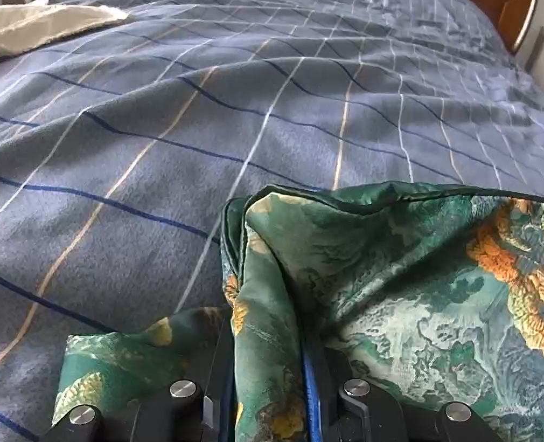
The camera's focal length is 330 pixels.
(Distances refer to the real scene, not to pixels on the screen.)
distance the spot at pixel <265, 374> and the spot at pixel <83, 62>
about 23.8 cm

distance the spot at pixel <84, 419> and the spot at pixel <294, 17>
about 53.2 cm

distance the spot at pixel <72, 130> and the spot at pixel <245, 189>
about 9.6 cm

Camera-to-spot at pixel <84, 419> range?
about 5.7 cm

How far from the camera would you say the spot at pixel <265, 374> is?
about 7.9 cm

whether the spot at pixel <245, 189> is farther from the viewer than the spot at pixel <83, 62>
no

For this photo, is the spot at pixel <72, 130> or the spot at pixel <292, 271> closer to the camera?
the spot at pixel <292, 271>

